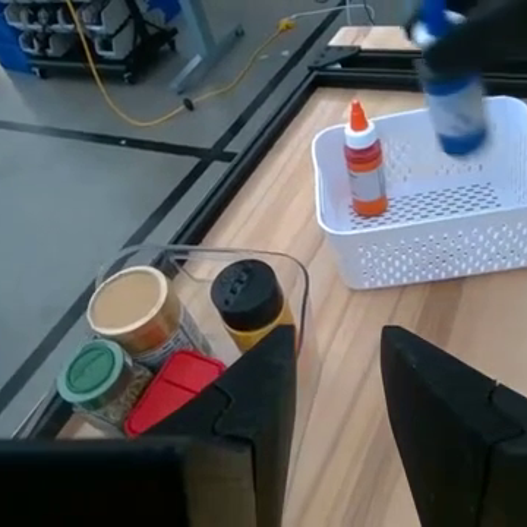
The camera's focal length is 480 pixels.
[INFO] offset from gripper axis to the orange-capped bottle at pixel (366, 158) (metres): 0.051 right; 0.001 up
[INFO] the basket at pixel (441, 205) distance from fingertips (metres): 0.396
[INFO] remaining stroke from the jaw tips to the orange-capped bottle at pixel (366, 158) (metres): 0.341
